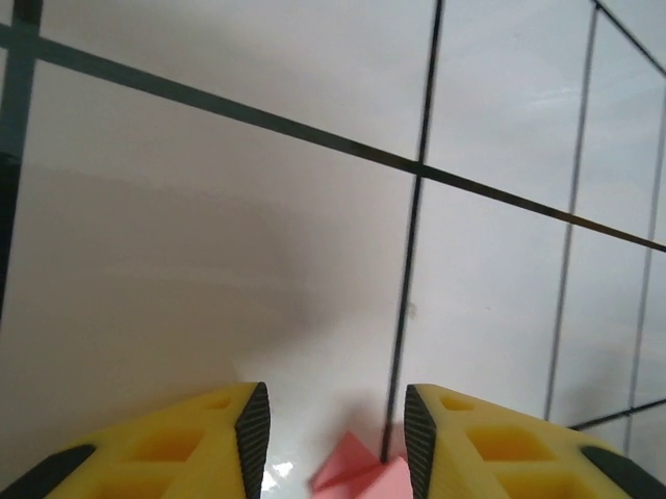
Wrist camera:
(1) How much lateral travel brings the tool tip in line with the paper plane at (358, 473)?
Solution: right by 0.3 inches
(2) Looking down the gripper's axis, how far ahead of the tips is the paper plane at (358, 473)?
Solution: approximately 0.4 inches
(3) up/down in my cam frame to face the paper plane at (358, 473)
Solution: down
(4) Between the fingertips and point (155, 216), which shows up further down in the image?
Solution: the fingertips
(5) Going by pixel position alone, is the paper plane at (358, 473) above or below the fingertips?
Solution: below
